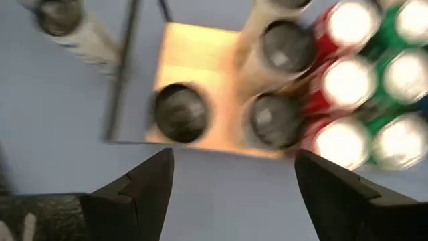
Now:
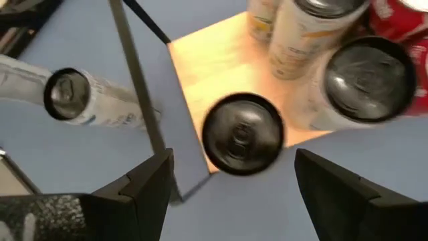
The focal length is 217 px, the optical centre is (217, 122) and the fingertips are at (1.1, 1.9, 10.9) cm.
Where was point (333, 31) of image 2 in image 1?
[274, 80]
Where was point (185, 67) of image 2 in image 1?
[173, 49]
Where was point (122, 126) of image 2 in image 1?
[95, 66]
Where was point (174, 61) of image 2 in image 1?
[166, 40]
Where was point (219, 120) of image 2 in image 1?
[173, 97]
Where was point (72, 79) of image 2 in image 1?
[71, 5]
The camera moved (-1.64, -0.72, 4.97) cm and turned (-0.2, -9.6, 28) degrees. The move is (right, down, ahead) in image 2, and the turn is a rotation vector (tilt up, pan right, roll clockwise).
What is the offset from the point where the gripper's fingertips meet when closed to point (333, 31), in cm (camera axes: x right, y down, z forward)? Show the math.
Same point in image 1: (274, 80)
Lens distortion: small
Without the rotation = (274, 80) rotated by (0.2, 9.6, -28) degrees = (285, 45)
Shift in x = 285 − 333 = -48 px
Pixels from centre = 285 − 217 = 68 px
Depth = (focal length × move right − pixels from centre × move ahead) / shift = (217 × (-1.64) − 68 × 4.97) / (-48) = (-355.88 − 337.96) / (-48) = -693.84 / (-48) = 14.5 cm
Right of the camera = (x − centre x) × depth / focal length = (333 − 217) × 14.5 / 217 = 7.8 cm
Down from the camera = (y − centre y) × depth / focal length = (31 − 122) × 14.5 / 217 = -6.1 cm
From the fingertips = (right, down, depth) − fingertips = (7.8, -6.1, 14.5) − (1.1, 1.9, 10.9) = (6.7, -8.0, 3.6) cm
Would closing now pinch that exact spot? no
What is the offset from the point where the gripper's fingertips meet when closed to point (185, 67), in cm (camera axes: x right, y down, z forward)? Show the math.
Same point in image 1: (173, 49)
Lens distortion: small
Without the rotation = (173, 49) rotated by (0.2, 9.6, -28) degrees = (180, 70)
Shift in x = 180 − 185 = -5 px, too small to triangulate
Depth ≈ 30.9 cm
Right of the camera = (x − centre x) × depth / focal length = (185 − 217) × 30.9 / 217 = -4.6 cm
Down from the camera = (y − centre y) × depth / focal length = (67 − 122) × 30.9 / 217 = -7.8 cm
From the fingertips = (right, down, depth) − fingertips = (-4.6, -7.8, 30.9) − (1.1, 1.9, 10.9) = (-5.7, -9.7, 20.0) cm
Would closing now pinch that exact spot? no
